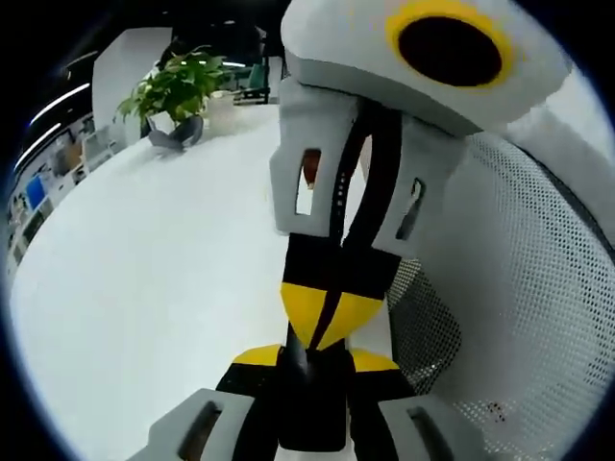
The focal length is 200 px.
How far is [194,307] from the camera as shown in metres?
0.138

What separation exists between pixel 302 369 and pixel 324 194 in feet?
0.305

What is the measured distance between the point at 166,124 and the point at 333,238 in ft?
2.113

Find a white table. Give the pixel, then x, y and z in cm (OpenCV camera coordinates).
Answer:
(144, 279), at (-17.3, 3.1, 14.7)

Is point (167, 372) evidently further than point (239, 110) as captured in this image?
No

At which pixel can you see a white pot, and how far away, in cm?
[221, 110], 43.2 cm

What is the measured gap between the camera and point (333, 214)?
0.083 m

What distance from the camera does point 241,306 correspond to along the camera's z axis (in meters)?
0.146

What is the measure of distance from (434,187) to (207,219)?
23.1 centimetres

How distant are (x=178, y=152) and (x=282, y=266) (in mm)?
491

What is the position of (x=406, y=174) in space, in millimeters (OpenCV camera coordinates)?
(36, -30, 74)

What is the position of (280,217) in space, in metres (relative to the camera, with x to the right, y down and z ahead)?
(-0.015, -0.012, 0.081)

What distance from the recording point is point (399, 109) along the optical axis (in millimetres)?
60

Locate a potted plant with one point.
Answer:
(178, 86)

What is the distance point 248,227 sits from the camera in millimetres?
211

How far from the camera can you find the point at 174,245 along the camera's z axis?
0.598ft

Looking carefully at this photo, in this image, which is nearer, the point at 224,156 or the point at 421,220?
the point at 421,220

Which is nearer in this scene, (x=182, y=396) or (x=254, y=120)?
(x=182, y=396)

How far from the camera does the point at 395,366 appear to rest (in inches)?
3.08

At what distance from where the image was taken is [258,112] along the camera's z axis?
0.855 metres
